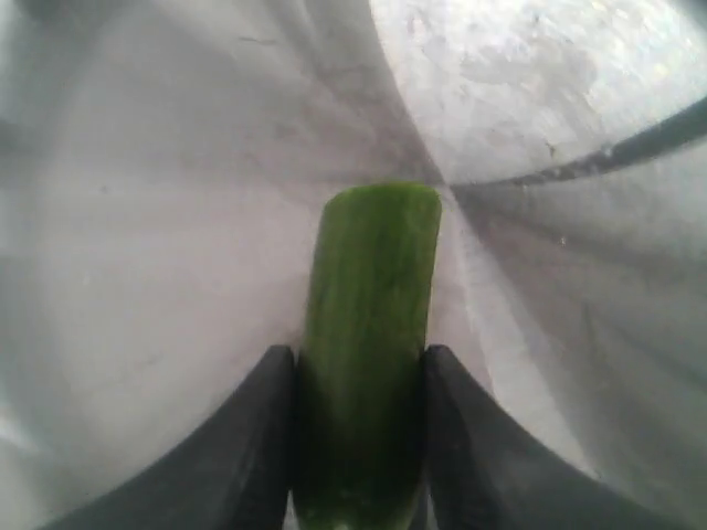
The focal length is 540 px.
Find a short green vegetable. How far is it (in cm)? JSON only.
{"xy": [359, 409], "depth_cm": 10.1}
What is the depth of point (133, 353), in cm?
13.4
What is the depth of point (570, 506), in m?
0.06
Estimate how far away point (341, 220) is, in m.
0.12
